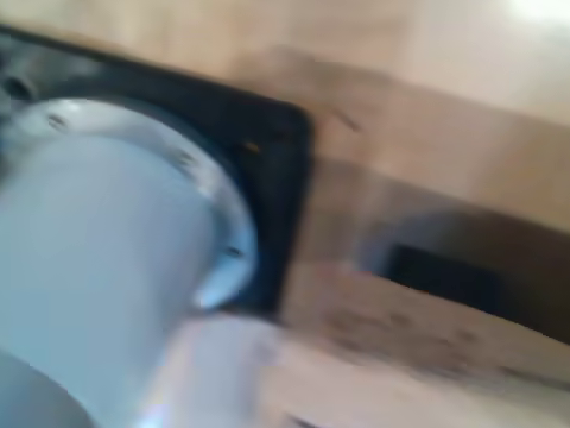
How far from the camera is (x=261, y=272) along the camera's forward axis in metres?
0.34

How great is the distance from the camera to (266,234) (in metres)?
0.32

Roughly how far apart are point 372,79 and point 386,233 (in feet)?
0.24

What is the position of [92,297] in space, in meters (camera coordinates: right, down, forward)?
(-0.063, 0.027, 0.240)

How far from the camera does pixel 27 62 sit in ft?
0.96

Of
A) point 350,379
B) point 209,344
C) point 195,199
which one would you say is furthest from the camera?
point 209,344

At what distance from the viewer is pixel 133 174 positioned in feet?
0.91

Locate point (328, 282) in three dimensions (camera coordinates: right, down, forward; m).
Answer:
(0.020, 0.032, 0.335)

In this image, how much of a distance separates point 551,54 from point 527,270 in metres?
0.10

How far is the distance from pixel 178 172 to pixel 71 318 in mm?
81

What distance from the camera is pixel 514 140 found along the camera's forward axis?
26.1cm

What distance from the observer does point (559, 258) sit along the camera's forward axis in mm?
290

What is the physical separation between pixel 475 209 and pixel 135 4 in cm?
15.2

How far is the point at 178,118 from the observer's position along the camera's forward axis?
28.5 cm

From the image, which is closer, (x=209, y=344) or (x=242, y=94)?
(x=242, y=94)

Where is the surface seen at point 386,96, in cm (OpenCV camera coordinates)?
(3.7, -4.3, 26.3)

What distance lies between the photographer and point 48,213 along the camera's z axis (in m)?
0.25

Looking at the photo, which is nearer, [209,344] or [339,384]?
[339,384]

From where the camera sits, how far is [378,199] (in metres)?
0.29

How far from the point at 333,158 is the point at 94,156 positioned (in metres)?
0.09

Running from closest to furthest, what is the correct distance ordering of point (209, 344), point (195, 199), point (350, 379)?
point (350, 379), point (195, 199), point (209, 344)

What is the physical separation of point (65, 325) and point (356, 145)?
0.12 meters

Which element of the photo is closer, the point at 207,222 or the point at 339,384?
the point at 339,384
